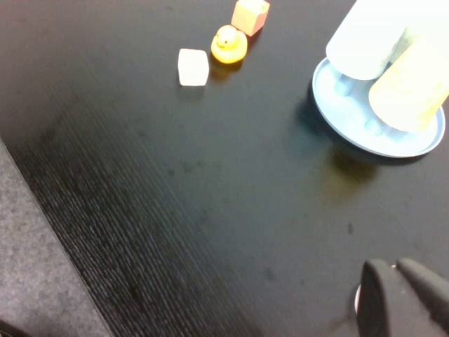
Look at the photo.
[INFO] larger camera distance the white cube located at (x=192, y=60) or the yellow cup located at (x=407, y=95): white cube
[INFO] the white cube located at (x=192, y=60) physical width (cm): 4.0
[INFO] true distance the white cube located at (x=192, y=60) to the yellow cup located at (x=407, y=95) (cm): 26.7
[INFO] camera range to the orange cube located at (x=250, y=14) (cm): 60.2
